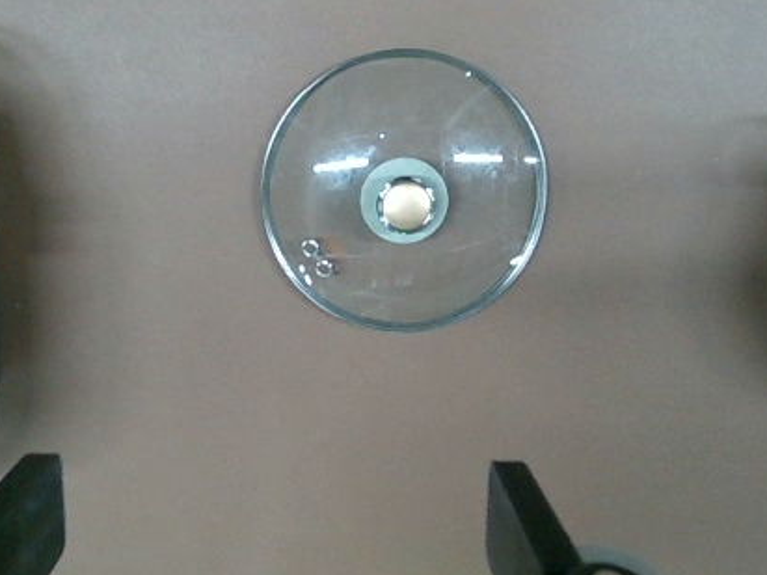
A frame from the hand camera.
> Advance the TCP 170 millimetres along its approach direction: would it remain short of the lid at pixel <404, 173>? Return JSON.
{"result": true}
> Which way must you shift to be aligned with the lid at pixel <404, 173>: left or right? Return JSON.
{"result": "right"}
